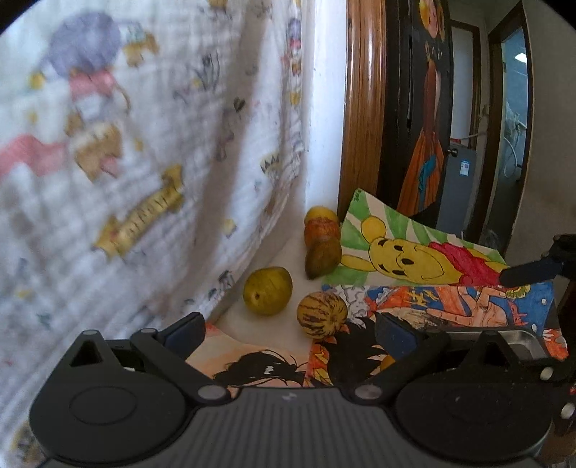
Let's figure out how wide the yellow-green round fruit @ (269, 286) is. Report lengths in cm. Round it. Write numbers in words.
Six centimetres
Would a 3 centimetres slot accommodate the yellow round fruit @ (320, 312) widthwise? Write 1 for yes and 0 for no.
0
Out of the yellow round fruit @ (320, 312) and the cloth @ (151, 142), which is closer in?
The cloth
Guess how far the yellow-green round fruit @ (269, 286) is from the lens. Report lengths in cm. Round it. Write numbers in words.
Twenty-nine centimetres
